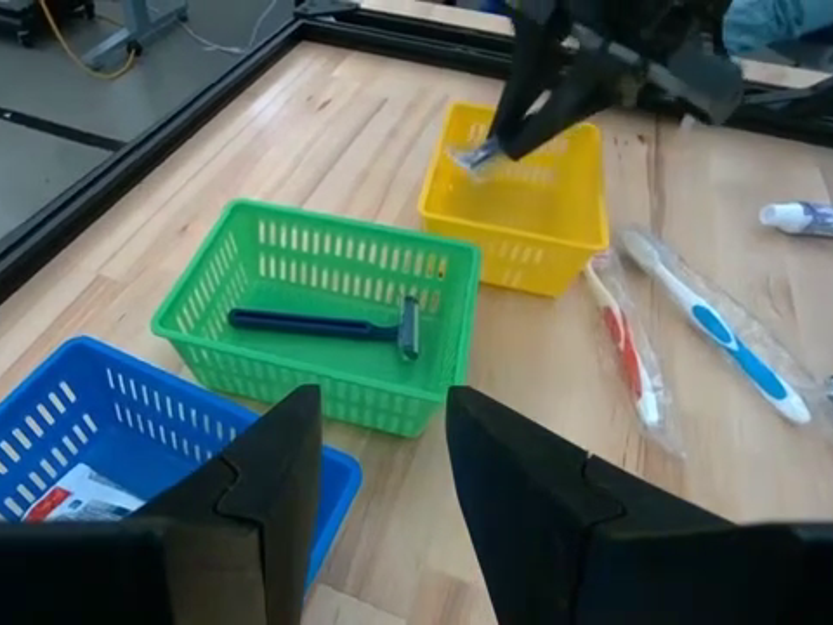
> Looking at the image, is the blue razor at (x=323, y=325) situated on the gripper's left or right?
Left.
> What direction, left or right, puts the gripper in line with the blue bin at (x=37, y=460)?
Left.
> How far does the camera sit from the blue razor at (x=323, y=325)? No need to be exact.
336 mm.
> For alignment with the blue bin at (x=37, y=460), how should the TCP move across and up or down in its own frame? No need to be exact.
Left 148 mm, then down 94 mm.
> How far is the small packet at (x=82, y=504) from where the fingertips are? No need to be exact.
207 mm.
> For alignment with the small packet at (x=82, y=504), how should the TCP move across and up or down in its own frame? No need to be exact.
Left 128 mm, then down 114 mm.
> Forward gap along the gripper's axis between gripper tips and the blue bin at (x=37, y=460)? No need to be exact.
121 mm.
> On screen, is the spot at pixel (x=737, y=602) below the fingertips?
Yes.
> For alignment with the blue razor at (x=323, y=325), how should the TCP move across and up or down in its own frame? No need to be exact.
Left 18 mm, then down 64 mm.
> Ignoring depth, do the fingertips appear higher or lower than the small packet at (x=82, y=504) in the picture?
Higher.
